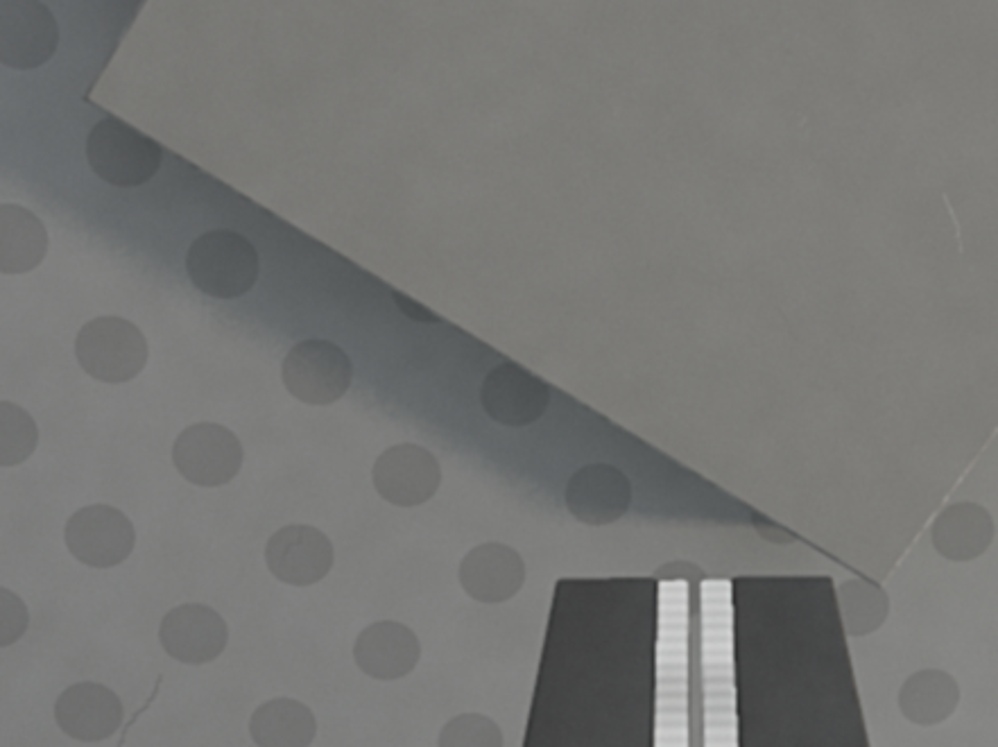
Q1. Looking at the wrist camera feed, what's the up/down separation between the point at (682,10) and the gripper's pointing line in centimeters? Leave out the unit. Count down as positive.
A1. -1.1

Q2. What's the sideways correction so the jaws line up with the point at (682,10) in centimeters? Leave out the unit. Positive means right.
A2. -0.1

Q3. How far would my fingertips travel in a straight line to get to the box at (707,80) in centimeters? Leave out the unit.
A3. 11.1

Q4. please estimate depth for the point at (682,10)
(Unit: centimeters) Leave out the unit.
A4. 20.5

